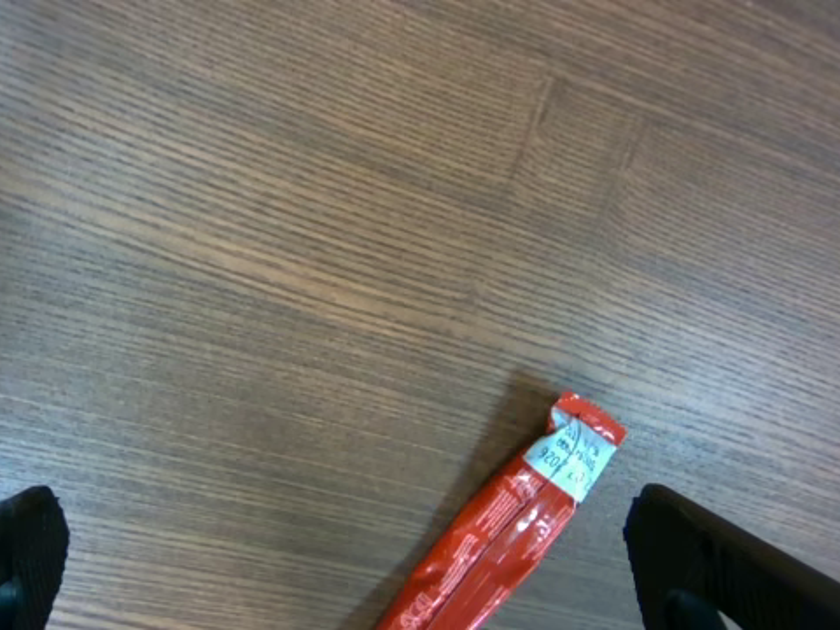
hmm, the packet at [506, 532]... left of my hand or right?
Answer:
right
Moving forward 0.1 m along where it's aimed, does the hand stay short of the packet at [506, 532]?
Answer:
no
